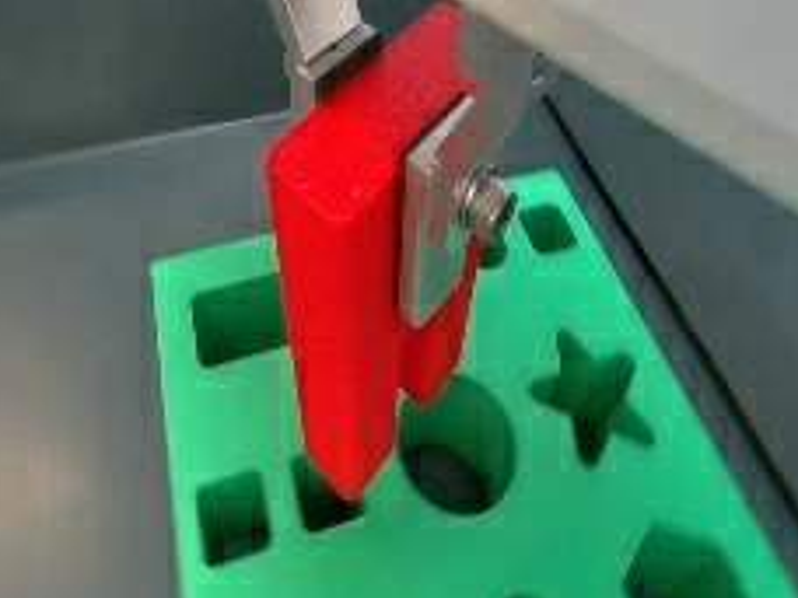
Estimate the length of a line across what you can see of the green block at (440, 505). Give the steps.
Real size: about 23.1 cm
Edge pixels: (175, 530), (729, 478)
Size in the image = sqrt((729 - 175)^2 + (530 - 478)^2) = 556 px
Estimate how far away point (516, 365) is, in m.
0.252
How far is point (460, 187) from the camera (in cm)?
11.2
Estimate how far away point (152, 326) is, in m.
0.311
